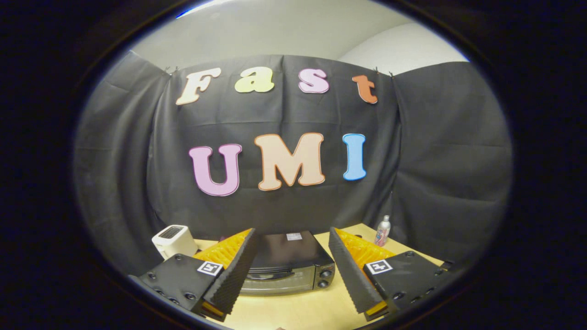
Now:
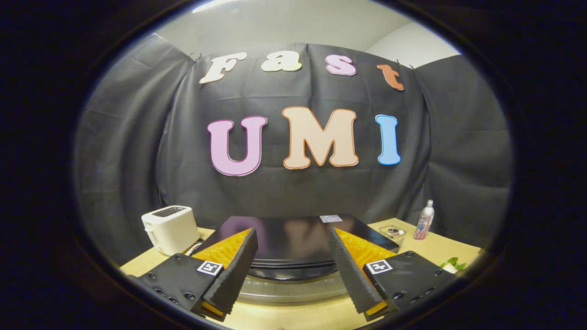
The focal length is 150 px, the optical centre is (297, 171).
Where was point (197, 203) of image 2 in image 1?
[189, 219]
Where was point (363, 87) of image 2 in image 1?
[334, 105]
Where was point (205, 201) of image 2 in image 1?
[196, 217]
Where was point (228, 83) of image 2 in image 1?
[203, 106]
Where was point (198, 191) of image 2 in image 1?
[189, 209]
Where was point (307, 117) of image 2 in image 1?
[277, 144]
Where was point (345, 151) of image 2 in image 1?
[312, 172]
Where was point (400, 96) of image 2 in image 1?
[371, 111]
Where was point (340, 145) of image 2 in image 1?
[308, 167]
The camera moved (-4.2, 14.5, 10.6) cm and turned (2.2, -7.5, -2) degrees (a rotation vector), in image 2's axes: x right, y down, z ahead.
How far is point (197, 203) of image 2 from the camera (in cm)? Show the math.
Same point in image 1: (189, 219)
Lens distortion: too large to triangulate
Depth ≈ 63.3 cm
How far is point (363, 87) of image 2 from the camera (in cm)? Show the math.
Same point in image 1: (334, 105)
Lens distortion: too large to triangulate
Depth ≈ 68.7 cm
